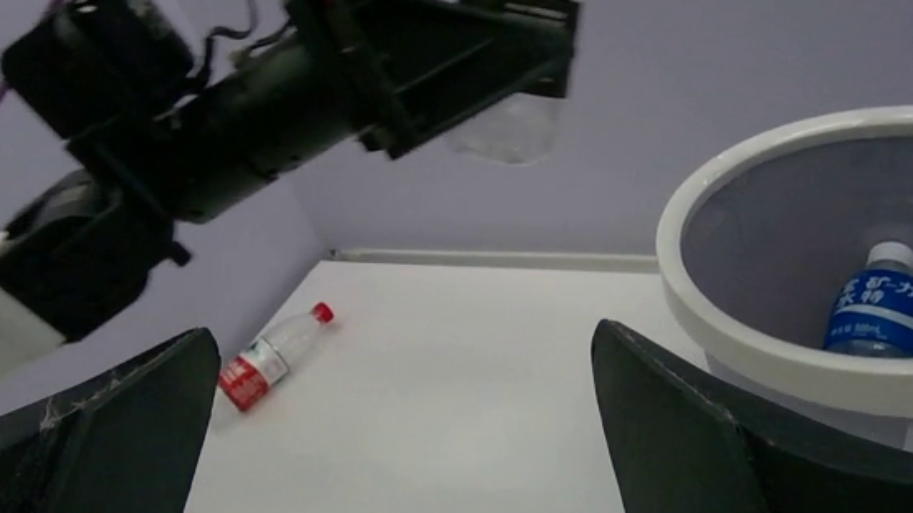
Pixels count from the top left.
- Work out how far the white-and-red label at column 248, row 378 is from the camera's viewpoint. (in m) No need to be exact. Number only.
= 0.88
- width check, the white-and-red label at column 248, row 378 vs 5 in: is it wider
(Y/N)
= N
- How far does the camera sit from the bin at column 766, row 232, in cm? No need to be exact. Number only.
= 50
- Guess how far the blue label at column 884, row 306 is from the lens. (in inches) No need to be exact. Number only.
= 17
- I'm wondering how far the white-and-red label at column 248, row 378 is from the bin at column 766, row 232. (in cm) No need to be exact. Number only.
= 65
